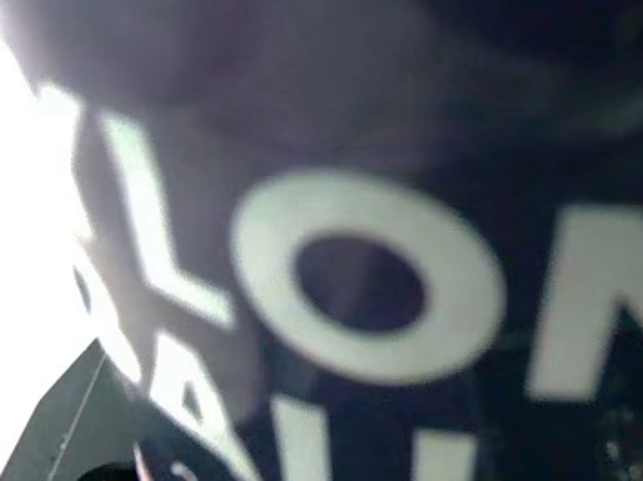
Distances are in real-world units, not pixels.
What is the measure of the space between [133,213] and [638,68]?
3.4cm

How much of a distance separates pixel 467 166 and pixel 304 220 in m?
0.011

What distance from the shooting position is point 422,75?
1.46 inches

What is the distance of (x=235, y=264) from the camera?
0.048 m

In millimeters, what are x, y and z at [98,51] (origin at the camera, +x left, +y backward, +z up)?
(14, -44, 12)

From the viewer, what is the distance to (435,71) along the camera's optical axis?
0.037 m

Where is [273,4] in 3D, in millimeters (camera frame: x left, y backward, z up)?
(3, -38, 13)

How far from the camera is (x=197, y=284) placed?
5.0 cm

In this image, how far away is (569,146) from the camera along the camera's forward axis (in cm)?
3.8

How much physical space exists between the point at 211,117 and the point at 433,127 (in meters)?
0.013

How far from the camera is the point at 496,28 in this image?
35mm

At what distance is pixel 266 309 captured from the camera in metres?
0.049

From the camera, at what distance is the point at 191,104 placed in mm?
43

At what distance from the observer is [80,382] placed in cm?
7.2

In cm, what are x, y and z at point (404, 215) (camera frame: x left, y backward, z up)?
(-0.5, -4.2, 0.2)
